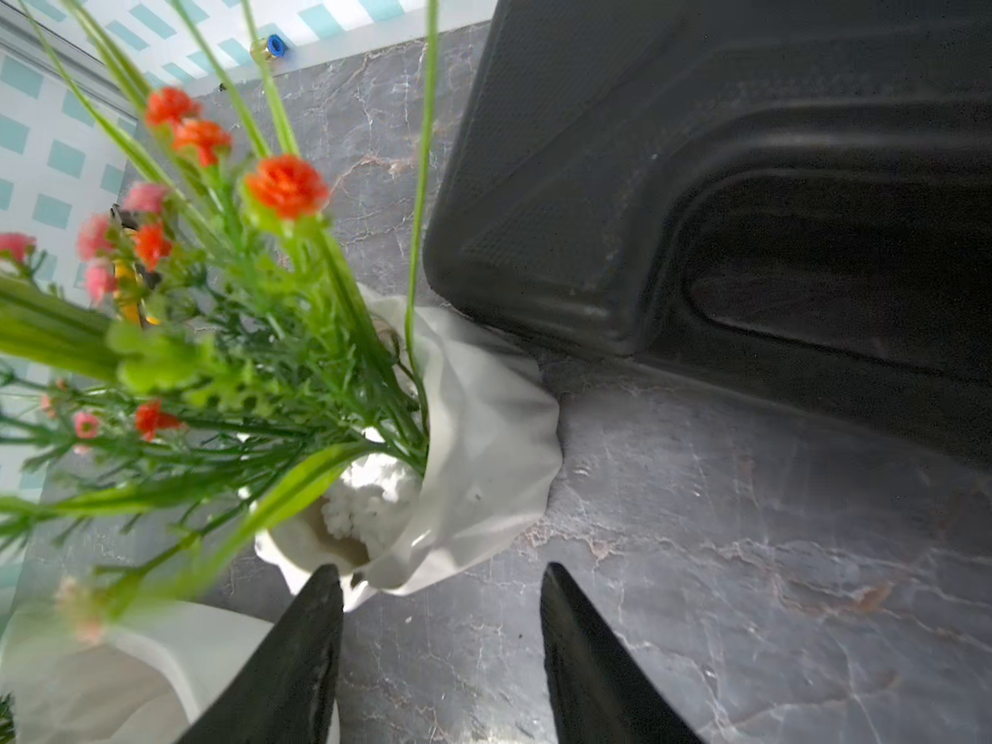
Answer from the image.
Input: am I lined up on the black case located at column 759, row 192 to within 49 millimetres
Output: No.
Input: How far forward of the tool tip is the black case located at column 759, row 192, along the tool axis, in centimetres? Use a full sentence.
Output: In the pointing direction, the distance still to close between the jaws and the black case located at column 759, row 192 is 3.7 centimetres.
